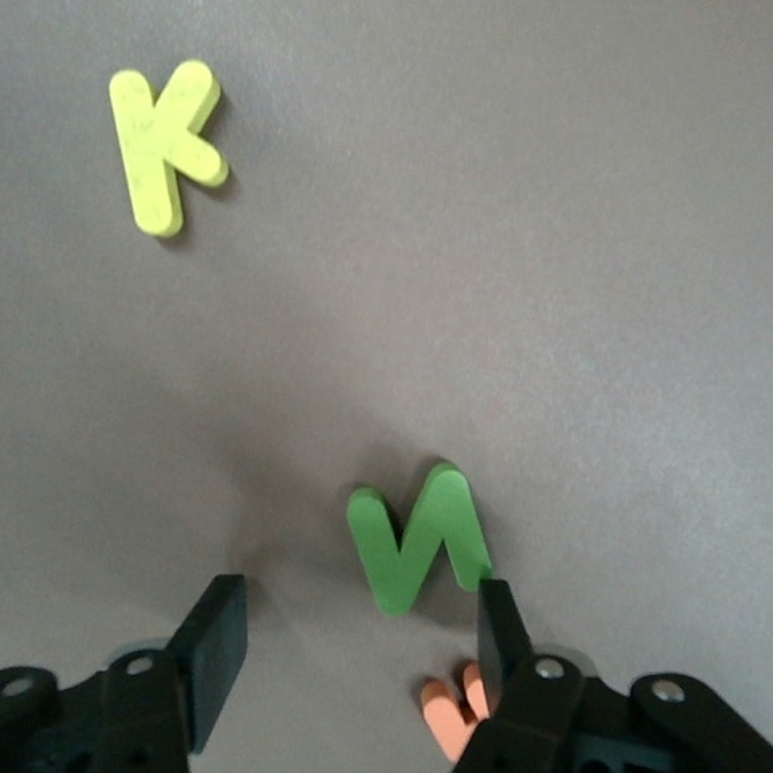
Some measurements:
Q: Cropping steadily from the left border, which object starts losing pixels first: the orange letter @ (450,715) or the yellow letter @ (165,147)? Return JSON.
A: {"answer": "the yellow letter"}
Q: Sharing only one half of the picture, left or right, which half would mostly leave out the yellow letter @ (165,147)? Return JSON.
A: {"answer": "right"}
